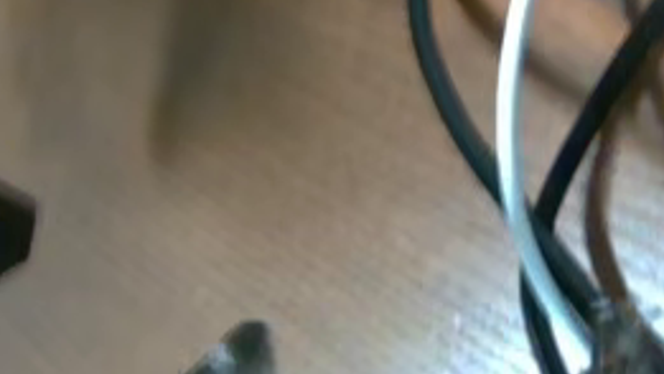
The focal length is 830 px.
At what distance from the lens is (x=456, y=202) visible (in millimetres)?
167

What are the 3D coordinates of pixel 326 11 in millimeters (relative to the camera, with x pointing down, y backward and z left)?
(-40, -186, 1)

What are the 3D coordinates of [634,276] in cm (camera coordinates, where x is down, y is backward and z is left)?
(1.6, -14.4, -5.4)

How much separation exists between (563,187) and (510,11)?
35 mm

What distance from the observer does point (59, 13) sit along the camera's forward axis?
25.0 centimetres

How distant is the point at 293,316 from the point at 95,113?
8.9 centimetres

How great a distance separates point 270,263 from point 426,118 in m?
0.055

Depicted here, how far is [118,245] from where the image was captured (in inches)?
9.28

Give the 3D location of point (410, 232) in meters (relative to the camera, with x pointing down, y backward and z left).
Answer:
(0.009, -0.174, -0.017)

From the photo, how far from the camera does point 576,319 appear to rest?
5.94 inches

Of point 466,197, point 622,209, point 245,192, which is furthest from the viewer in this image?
point 245,192

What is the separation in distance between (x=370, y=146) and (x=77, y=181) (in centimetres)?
10.5

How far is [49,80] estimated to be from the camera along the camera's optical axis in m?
0.255

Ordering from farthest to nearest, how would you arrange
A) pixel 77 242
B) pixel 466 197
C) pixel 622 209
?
pixel 77 242
pixel 466 197
pixel 622 209

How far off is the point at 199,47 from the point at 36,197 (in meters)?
0.082

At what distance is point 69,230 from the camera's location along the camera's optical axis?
9.84 inches

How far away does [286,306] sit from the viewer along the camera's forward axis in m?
0.197

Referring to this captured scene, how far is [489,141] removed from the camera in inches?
6.35

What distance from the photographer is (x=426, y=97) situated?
0.559ft

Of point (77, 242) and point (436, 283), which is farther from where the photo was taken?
point (77, 242)

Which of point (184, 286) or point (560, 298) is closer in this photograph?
point (560, 298)

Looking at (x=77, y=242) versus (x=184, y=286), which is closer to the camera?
(x=184, y=286)

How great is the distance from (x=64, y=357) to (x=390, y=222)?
0.407 ft
